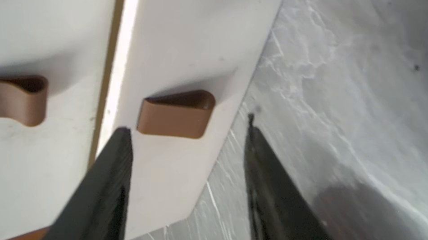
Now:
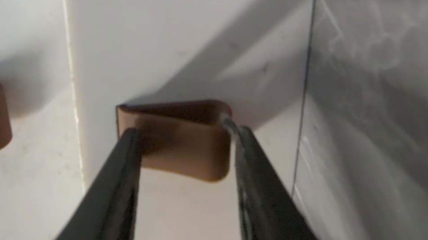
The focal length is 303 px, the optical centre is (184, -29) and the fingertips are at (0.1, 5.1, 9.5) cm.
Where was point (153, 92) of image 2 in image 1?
[168, 89]
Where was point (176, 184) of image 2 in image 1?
[172, 142]
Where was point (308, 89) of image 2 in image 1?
[253, 78]
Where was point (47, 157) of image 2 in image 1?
[61, 122]
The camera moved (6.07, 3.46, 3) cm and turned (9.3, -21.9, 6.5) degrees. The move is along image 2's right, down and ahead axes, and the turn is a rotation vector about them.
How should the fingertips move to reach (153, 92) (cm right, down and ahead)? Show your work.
In image 1: (168, 89)
Lens distortion: small
Corrected for the turn = (168, 89) rotated by (-9.3, 21.9, -6.5) degrees = (311, 155)
Shift in x = 311 − 153 = 158 px
Pixels from centre = 311 − 184 = 127 px
Depth = (focal length × move right − pixels from centre × move ahead) / shift = (303 × 6.07 − 127 × 3) / 158 = (1839.21 − 381) / 158 = 1458.21 / 158 = 9.2 cm
Right of the camera ≈ -1.0 cm
Down from the camera ≈ 3.5 cm
Offset = (right, down, depth) − fingertips = (-1.0, 3.5, 9.2) − (0.1, 5.1, 9.5) = (-1.1, -1.6, -0.3) cm
Would the fingertips close on that exact spot? maybe
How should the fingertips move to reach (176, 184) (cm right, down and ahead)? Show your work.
In image 1: (172, 142)
Lens distortion: small
Corrected for the turn = (172, 142) rotated by (-9.3, 21.9, -6.5) degrees = (326, 225)
Shift in x = 326 − 176 = 150 px
Pixels from centre = 326 − 184 = 142 px
Depth = (focal length × move right − pixels from centre × move ahead) / shift = (303 × 6.07 − 142 × 3) / 150 = (1839.21 − 426) / 150 = 1413.21 / 150 = 9.4 cm
Right of the camera ≈ -0.2 cm
Down from the camera ≈ 6.2 cm
Offset = (right, down, depth) − fingertips = (-0.2, 6.2, 9.4) − (0.1, 5.1, 9.5) = (-0.3, 1.1, -0.1) cm
Would the fingertips close on that exact spot? yes
